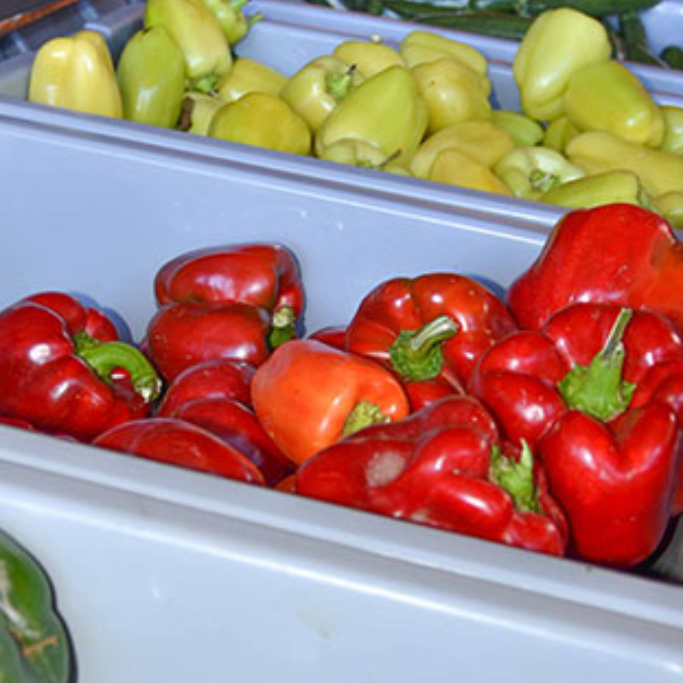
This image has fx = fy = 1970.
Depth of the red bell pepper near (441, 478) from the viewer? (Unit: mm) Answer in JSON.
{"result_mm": 797}
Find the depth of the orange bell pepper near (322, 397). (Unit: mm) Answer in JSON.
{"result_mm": 883}
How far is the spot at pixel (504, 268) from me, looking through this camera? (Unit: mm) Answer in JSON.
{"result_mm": 1039}
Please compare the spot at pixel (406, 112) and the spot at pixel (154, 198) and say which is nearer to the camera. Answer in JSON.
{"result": "spot at pixel (154, 198)"}
